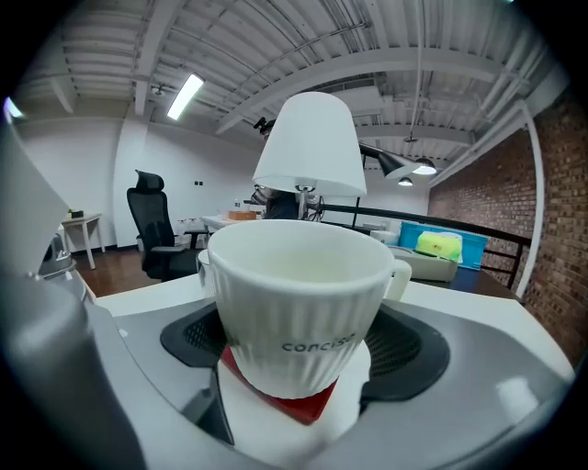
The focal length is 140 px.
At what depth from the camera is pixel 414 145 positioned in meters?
2.594

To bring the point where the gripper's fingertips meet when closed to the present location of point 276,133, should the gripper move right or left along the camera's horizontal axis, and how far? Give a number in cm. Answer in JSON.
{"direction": "left", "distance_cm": 2.6}

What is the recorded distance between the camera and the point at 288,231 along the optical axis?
97 millimetres

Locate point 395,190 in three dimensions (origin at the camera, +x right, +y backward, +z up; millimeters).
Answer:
(3110, -3706, 1281)

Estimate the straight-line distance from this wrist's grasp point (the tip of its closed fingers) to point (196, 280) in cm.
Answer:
25.0

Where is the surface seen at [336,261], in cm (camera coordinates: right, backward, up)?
(2.9, -9.4, -2.1)

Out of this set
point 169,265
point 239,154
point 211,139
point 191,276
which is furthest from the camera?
point 239,154

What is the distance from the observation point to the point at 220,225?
1030 millimetres

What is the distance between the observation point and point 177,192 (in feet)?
8.454

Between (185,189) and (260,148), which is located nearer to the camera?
(185,189)

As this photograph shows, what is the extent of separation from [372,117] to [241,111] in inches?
107.43

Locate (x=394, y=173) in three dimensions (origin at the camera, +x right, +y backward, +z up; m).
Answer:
(0.373, -0.438, 0.221)

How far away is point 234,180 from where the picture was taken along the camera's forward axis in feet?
12.158

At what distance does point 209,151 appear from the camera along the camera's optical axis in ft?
9.634

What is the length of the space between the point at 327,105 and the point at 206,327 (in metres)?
0.291

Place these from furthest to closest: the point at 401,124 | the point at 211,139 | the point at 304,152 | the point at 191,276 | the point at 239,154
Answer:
the point at 239,154 → the point at 211,139 → the point at 401,124 → the point at 191,276 → the point at 304,152

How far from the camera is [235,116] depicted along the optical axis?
2293 mm

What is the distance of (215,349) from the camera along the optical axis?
5.6 centimetres

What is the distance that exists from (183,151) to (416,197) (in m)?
6.470

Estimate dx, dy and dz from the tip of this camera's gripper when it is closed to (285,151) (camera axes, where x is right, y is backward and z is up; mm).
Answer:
(-8, -69, 164)

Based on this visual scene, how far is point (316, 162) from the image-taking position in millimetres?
167

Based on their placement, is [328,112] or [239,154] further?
[239,154]

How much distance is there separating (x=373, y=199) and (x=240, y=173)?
167.27 inches

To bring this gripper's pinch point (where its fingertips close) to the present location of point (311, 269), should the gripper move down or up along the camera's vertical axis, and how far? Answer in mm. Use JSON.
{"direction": "up", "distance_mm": 25}

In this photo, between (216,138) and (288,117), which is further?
(216,138)

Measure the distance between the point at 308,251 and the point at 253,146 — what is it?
188.42 inches

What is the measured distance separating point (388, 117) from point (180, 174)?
15.563 ft
